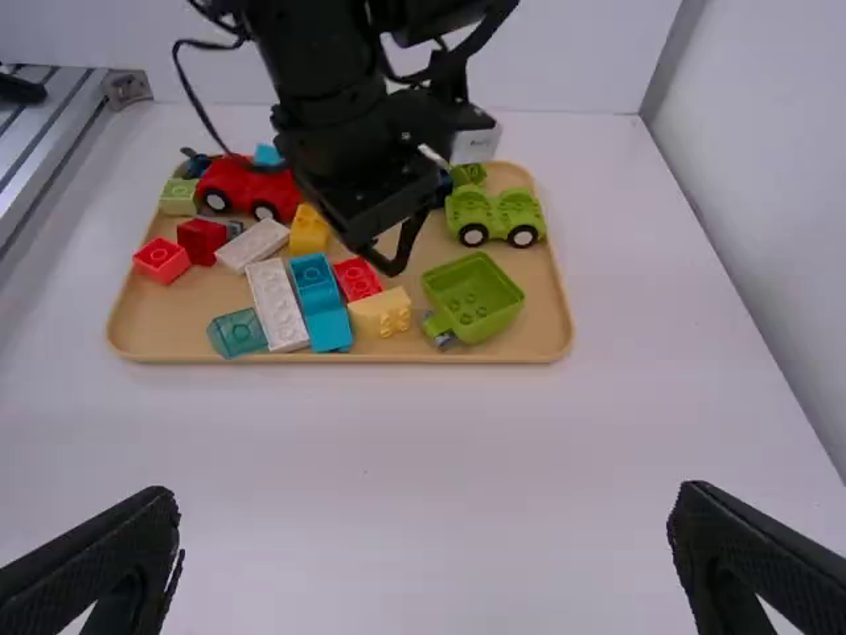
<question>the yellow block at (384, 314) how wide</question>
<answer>1.9 inches</answer>
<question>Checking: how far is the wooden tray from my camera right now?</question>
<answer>16.8 inches</answer>
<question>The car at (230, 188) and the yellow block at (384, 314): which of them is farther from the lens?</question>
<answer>the car</answer>
